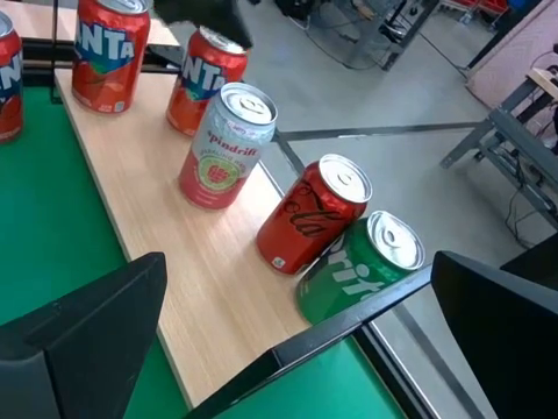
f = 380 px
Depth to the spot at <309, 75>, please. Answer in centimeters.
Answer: approx. 270.1 centimeters
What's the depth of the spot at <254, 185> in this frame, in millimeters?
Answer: approx. 453 millimeters
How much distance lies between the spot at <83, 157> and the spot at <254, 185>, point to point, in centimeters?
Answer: approx. 19.6 centimeters
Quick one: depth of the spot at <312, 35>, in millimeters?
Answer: approx. 3179 millimeters
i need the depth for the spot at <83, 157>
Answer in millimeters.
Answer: approx. 417 millimeters
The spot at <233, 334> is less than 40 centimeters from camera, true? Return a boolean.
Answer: true
